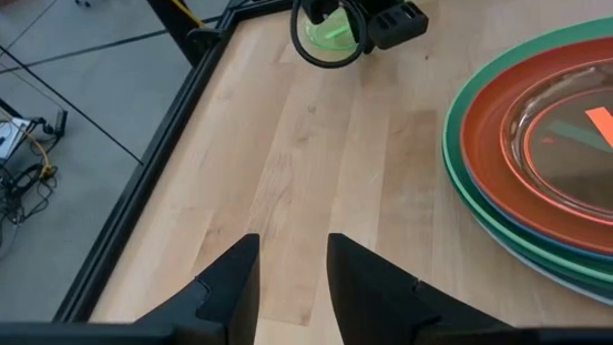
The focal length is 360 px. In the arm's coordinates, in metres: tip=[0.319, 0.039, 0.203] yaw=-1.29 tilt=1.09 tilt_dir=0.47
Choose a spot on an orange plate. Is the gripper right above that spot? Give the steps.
Orange plate: at (586, 233)
Going straight down, the gripper lands: below the picture
Offset right in the picture ≈ 0.145 m
Offset up in the picture ≈ 0.064 m
Picture right, in the arm's axes = (cos(yaw), sin(yaw)) = (cos(-1.29), sin(-1.29)) = (0.277, -0.961)
Picture up, in the arm's axes = (-sin(yaw), cos(yaw)) = (0.961, 0.277)
Move = offset right × picture right + offset up × picture up = 0.145 × (0.277, -0.961) + 0.064 × (0.961, 0.277) = (0.102, -0.122) m
New position = tip + move = (0.319, 0.039) + (0.102, -0.122) = (0.421, -0.083) m
Length of the move = √(0.102² + (-0.122)²) = 0.159 m
Lined up (within 0.02 m)? 0.159 ≥ 0.02, so no
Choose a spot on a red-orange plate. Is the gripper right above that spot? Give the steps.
Red-orange plate: at (538, 202)
Going straight down, the gripper lands: below the picture
Offset right in the picture ≈ 0.134 m
Offset up in the picture ≈ 0.097 m
Picture right, in the arm's axes = (cos(yaw), sin(yaw)) = (cos(-1.29), sin(-1.29)) = (0.277, -0.961)
Picture up, in the arm's axes = (-sin(yaw), cos(yaw)) = (0.961, 0.277)
Move = offset right × picture right + offset up × picture up = 0.134 × (0.277, -0.961) + 0.097 × (0.961, 0.277) = (0.130, -0.102) m
New position = tip + move = (0.319, 0.039) + (0.130, -0.102) = (0.449, -0.063) m
Length of the move = √(0.130² + (-0.102)²) = 0.165 m
Lined up (within 0.02 m)? 0.165 ≥ 0.02, so no
